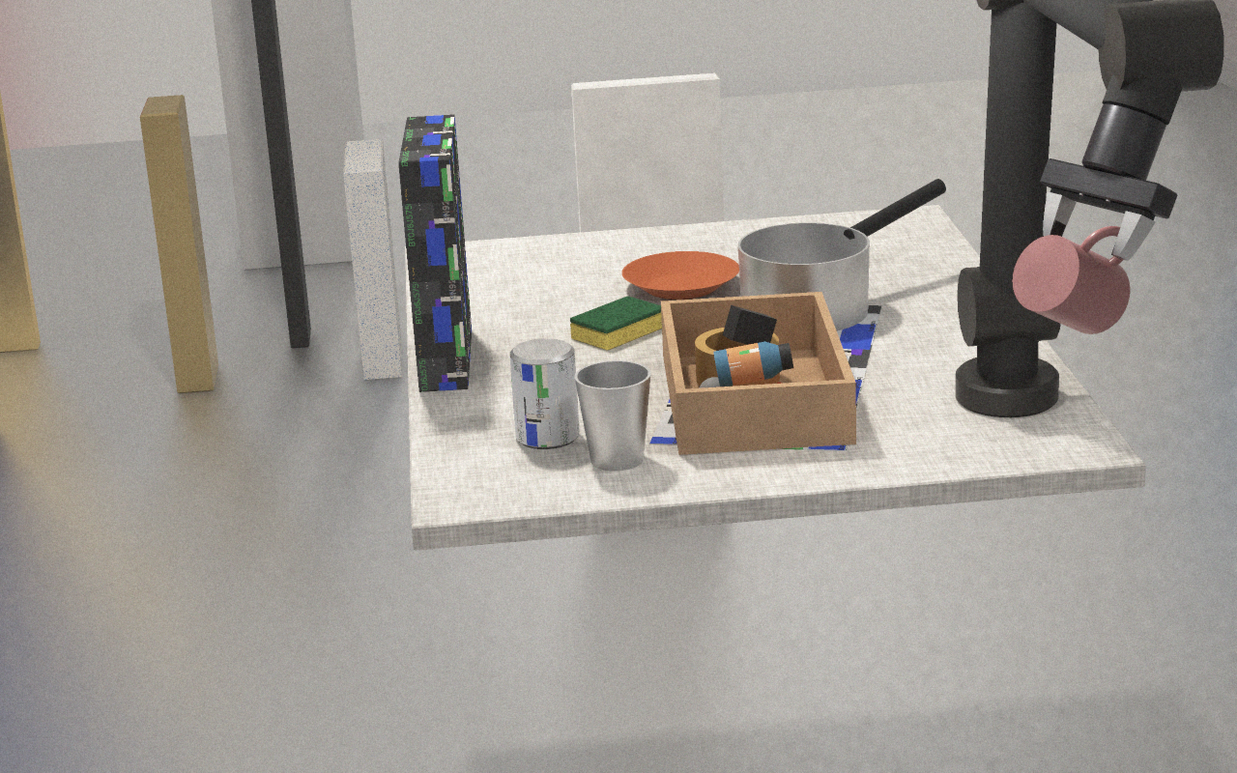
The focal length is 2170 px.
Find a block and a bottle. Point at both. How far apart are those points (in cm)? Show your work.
Block: pixel (748, 326), depth ≈ 254.0 cm
Bottle: pixel (752, 362), depth ≈ 247.8 cm
Offset across the image ≈ 4.4 cm
Depth offset = 254.0 − 247.8 = 6.2 cm
Distance = √(offset across the image² + depth offset²) = √(4.4² + 6.2²) = 7.6 cm
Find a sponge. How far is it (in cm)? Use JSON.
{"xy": [617, 323], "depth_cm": 275.3}
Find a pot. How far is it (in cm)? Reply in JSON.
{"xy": [821, 246], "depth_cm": 288.2}
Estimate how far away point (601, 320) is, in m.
2.765
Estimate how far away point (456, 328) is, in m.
2.617
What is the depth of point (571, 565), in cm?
402.0
